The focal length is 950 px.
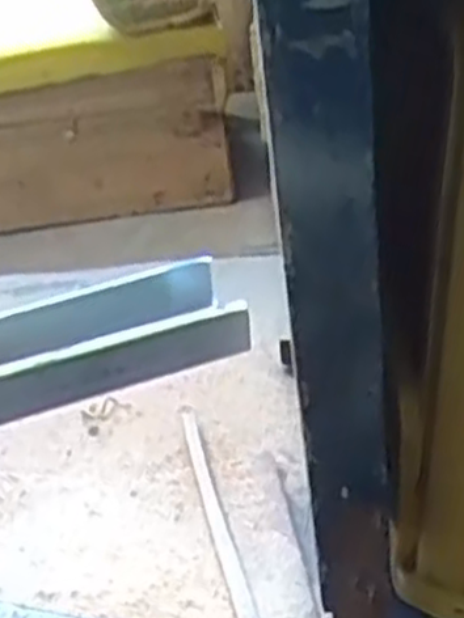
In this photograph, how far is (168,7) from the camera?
138.3 centimetres

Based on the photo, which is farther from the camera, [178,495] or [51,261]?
[51,261]

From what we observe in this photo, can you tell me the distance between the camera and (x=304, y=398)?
56.8 centimetres

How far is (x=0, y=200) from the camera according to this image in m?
1.561

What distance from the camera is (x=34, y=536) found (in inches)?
32.36

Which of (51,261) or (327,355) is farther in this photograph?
(51,261)

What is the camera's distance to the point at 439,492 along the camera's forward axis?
0.674 meters

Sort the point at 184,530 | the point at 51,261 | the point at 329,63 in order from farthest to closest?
the point at 51,261 → the point at 184,530 → the point at 329,63

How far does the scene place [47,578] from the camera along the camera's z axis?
0.778m

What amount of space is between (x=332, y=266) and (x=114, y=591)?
37.2 centimetres

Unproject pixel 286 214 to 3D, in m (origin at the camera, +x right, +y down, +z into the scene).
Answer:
(0.029, -0.048, 0.509)

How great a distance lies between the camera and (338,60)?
468 millimetres

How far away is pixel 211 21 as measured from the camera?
1.392 m

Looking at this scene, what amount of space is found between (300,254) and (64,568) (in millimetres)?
396

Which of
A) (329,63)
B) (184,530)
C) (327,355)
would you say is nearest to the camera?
(329,63)

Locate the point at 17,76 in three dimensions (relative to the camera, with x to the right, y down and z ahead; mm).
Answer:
(-307, -327, 1476)

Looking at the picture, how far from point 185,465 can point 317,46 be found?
495 millimetres

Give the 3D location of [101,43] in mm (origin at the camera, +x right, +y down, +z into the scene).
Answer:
(-184, -371, 1464)

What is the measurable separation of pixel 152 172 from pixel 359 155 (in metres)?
1.080

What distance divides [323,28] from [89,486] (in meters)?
0.527

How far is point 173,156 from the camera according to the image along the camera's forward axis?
152.4 centimetres

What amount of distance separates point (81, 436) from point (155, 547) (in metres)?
0.189

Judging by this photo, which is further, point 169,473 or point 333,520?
point 169,473
